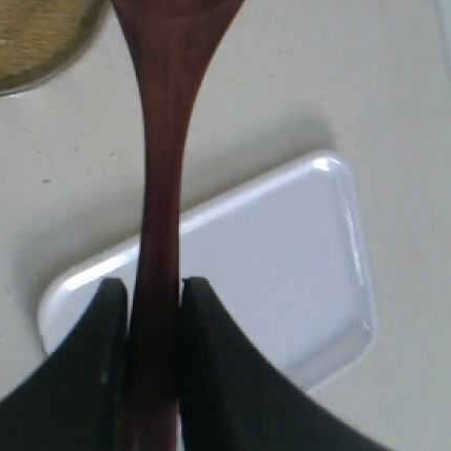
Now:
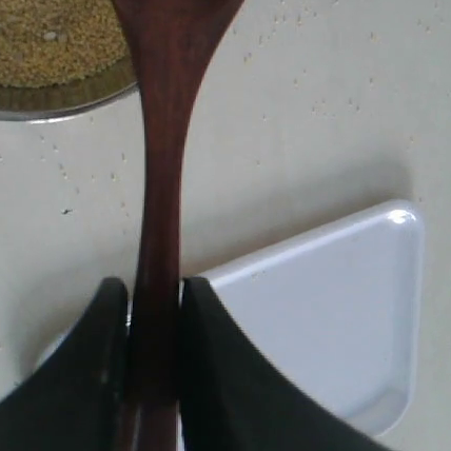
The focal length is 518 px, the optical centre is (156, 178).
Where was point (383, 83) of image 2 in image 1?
[288, 54]
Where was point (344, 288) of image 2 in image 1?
[292, 228]
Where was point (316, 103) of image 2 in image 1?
[234, 76]
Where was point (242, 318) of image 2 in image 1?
[206, 260]
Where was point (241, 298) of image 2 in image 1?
[202, 243]
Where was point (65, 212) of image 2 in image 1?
[45, 181]
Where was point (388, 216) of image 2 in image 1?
[316, 164]
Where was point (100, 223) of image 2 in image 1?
[72, 189]
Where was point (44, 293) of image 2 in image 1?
[36, 248]
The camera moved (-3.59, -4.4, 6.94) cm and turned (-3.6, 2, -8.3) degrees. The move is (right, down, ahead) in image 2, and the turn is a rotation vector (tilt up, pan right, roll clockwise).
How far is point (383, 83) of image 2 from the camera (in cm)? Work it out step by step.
In image 1: (288, 54)
Lens distortion: small
Corrected for the turn = (288, 54) rotated by (3.6, -2, 8.3) degrees = (290, 40)
Disparity in x = 290 - 383 = -93 px
Pixels from centre = 290 - 156 = 134 px
Depth = (focal length * move right - pixels from centre * move ahead) / disparity = (518 * (-3.59) - 134 * 6.94) / (-93) = (-1859.62 - 929.96) / (-93) = -2789.58 / (-93) = 30.0 cm
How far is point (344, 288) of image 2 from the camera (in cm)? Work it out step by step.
In image 1: (292, 228)
Lens distortion: small
Corrected for the turn = (292, 228) rotated by (3.6, -2, 8.3) degrees = (266, 213)
Disparity in x = 266 - 344 = -78 px
Pixels from centre = 266 - 156 = 110 px
Depth = (focal length * move right - pixels from centre * move ahead) / disparity = (518 * (-3.59) - 110 * 6.94) / (-78) = (-1859.62 - 763.4) / (-78) = -2623.02 / (-78) = 33.6 cm
